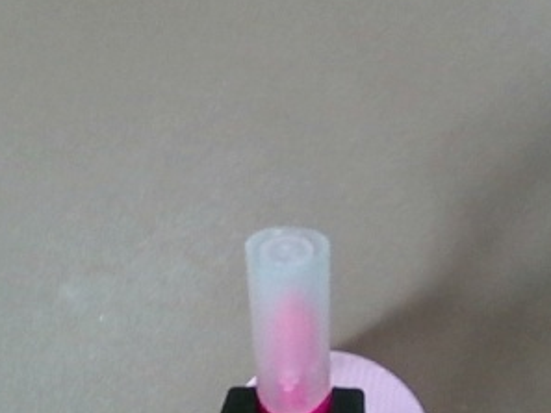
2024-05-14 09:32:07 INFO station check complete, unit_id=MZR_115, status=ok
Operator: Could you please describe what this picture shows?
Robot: The picture shows a translucent, capped, pink marker-like object between black gripper tips, with a pale pink rounded object behind it and a plain greyish-beige surface with a shadow.
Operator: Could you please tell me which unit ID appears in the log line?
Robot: The unit ID in the log line is MZR_115.
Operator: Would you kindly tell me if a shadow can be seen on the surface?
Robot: Yes, there is.
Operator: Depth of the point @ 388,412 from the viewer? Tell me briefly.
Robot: About 25.5cm.
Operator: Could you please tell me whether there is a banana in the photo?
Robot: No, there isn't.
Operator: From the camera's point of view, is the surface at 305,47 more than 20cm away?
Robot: yes
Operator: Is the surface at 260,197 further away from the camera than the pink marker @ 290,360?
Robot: yes
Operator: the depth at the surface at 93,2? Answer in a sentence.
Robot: I'd estimate 29.0cm.
